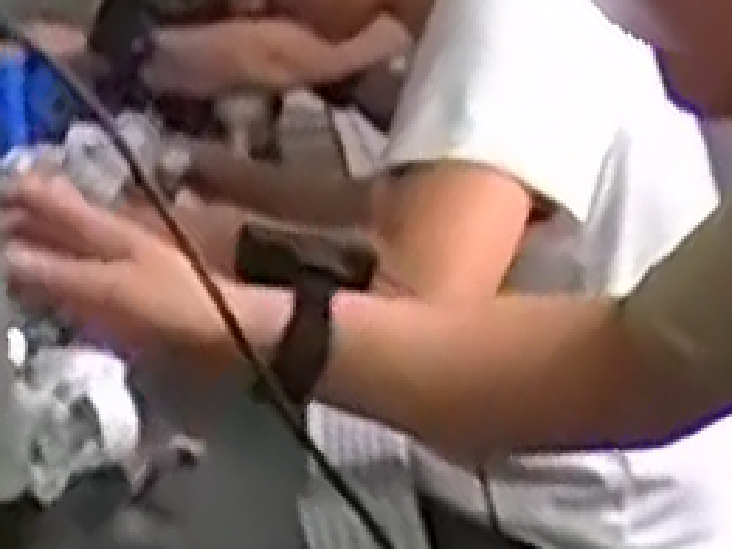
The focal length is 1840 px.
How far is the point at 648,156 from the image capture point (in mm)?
1213

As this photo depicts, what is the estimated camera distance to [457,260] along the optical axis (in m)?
1.228

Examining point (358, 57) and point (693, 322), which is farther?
point (358, 57)

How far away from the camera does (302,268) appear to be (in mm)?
927

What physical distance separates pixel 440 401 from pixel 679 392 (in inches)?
5.94

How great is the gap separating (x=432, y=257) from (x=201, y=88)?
30.98 inches

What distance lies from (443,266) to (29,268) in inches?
16.27

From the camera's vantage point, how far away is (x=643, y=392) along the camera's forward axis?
0.943m

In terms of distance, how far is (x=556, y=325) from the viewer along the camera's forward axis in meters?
0.947

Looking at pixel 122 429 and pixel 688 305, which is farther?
pixel 122 429

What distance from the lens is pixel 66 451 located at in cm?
98.8

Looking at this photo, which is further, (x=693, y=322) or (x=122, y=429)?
(x=122, y=429)

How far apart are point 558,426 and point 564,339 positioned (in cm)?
7.1

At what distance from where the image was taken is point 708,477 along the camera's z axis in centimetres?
127.6

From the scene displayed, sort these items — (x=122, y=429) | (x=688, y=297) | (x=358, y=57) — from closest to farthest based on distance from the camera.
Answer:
1. (x=688, y=297)
2. (x=122, y=429)
3. (x=358, y=57)

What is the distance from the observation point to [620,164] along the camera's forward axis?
3.980 feet

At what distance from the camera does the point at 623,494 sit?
126.6cm

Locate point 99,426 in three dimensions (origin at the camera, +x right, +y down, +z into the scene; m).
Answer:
(-0.141, 0.081, 0.987)

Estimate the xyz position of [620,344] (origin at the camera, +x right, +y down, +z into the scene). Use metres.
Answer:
(0.129, 0.035, 0.925)

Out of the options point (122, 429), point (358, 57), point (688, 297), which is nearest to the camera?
point (688, 297)

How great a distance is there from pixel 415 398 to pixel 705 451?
0.309m

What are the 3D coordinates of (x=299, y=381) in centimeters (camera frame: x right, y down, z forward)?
(-3.3, 5.3, 91.9)

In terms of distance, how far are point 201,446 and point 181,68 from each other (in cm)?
97.8
